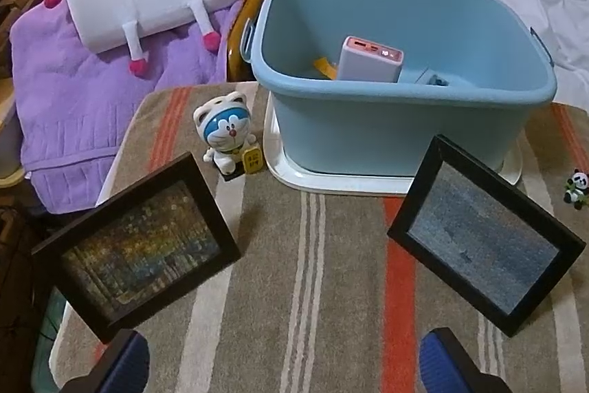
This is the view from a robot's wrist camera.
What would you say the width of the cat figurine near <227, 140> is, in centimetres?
5.6 centimetres
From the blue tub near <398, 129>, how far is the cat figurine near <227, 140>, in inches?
7.6 inches
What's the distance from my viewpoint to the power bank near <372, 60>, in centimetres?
44.9 centimetres
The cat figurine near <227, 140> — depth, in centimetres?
48.0 centimetres
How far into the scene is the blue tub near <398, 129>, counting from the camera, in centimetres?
42.6 centimetres
